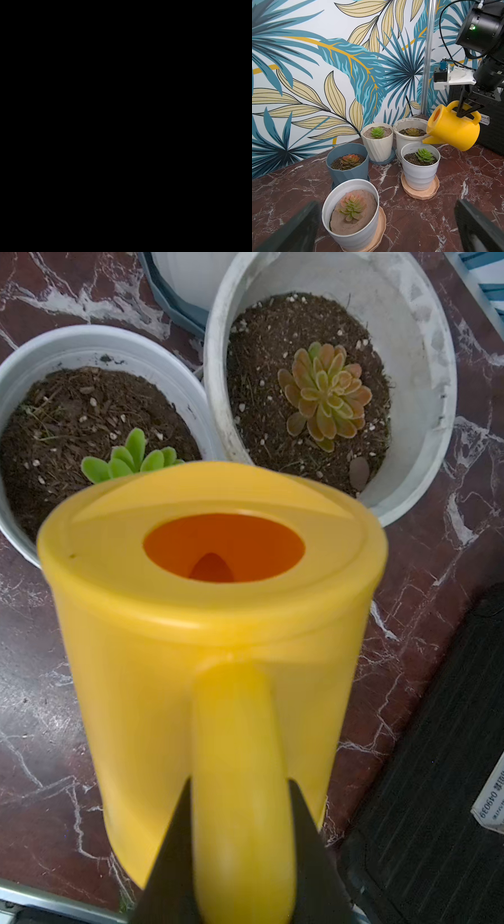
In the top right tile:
Is the green succulent seen at 425,155 left or right of the robot hand? Return JSON.

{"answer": "right"}

how far till the fingertips are even with the yellow watering can seen at 454,132
Report lengths in cm. Return JSON.

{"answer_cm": 28.1}

how far left or right do the fingers have to go to be in line with the white pot seen at 420,174
Report lengths in cm. Return JSON. Count right as positive.

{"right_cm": 10.3}

